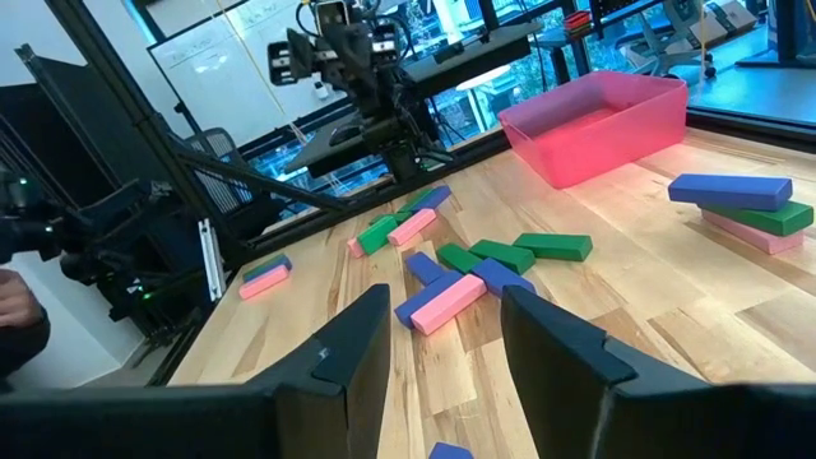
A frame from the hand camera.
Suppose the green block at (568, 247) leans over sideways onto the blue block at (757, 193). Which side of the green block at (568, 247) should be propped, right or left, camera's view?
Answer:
right
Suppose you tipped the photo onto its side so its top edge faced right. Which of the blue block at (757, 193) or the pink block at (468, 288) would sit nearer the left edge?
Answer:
the pink block
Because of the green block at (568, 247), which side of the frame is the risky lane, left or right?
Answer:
right
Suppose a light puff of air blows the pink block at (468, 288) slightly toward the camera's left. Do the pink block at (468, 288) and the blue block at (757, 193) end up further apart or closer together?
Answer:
further apart
